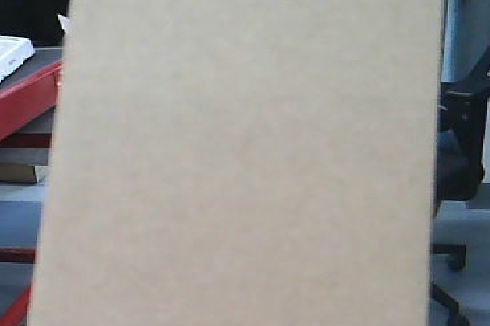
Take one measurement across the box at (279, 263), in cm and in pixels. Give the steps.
Physical size ≈ 4.7 cm
Opposite edges: (38, 252), (428, 271)
Size in pixels = √((428 - 38)² + (271 - 252)²) = 390 px
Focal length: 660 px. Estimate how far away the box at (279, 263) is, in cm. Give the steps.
Depth = focal length · physical size / size in pixels = 660 · 4.7 / 390 = 8.0 cm
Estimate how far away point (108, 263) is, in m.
0.08
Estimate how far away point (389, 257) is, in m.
0.08
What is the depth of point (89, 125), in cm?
8.2
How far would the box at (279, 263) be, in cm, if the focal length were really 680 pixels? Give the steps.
Depth = focal length · physical size / size in pixels = 680 · 4.7 / 390 = 8.2 cm
